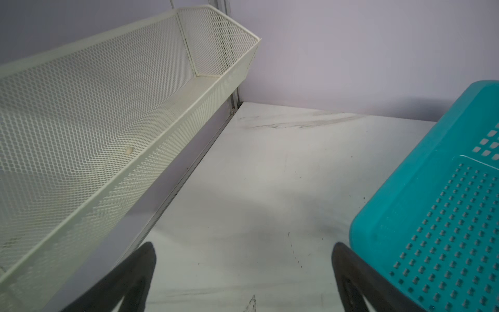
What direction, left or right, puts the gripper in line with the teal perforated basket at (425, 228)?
right
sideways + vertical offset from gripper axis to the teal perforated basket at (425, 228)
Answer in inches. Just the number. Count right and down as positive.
(9.1, 3.6)
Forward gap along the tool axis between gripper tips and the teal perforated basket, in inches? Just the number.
3.8
